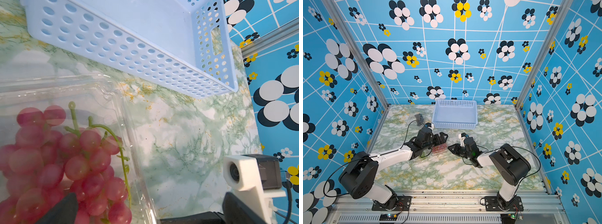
[request] Is the basket seen at x=123, y=48 leftwards compared to the claw? (Y/N)
[reply] Y
[request] Say whether the clamshell container seen at x=139, y=176 is less than 8 centimetres from the pincer tips. (Y/N)
[reply] N
[request] What is the up/down distance the TCP must travel in the tool frame to align with the basket seen at x=123, y=48 (centimeters)? Answer in a sentence.
[reply] Offset is 7.5 centimetres up.
[request] Would the gripper still be short of the basket seen at x=123, y=48 after advancing 24 centimetres in the direction it points? (Y/N)
[reply] N
